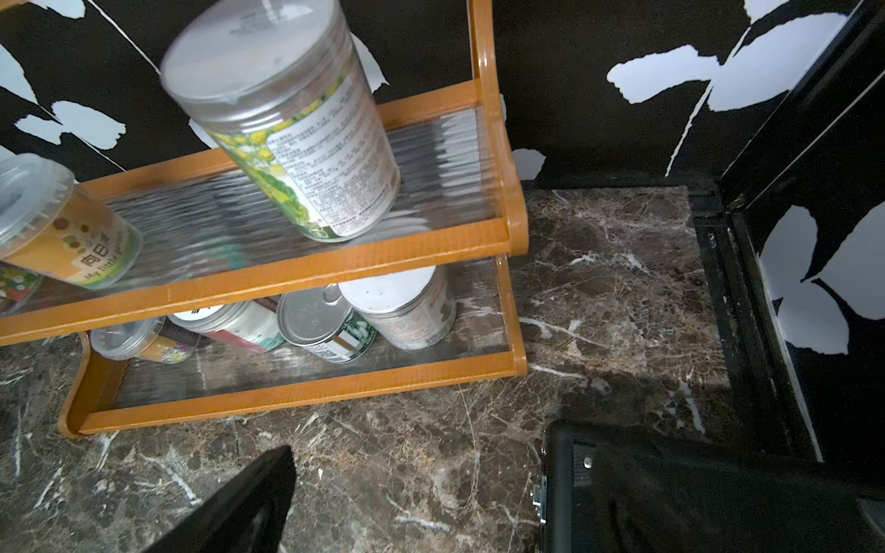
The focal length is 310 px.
L/R of the jar at (259,70) w.r.t. gripper: left
required vertical fingertip shift to the jar at (259,70), wrist frame: up: 0.10 metres
claw tip to the labelled can at (321,323) distance: 0.21 metres
estimated depth of the jar at (259,70): 0.12 metres
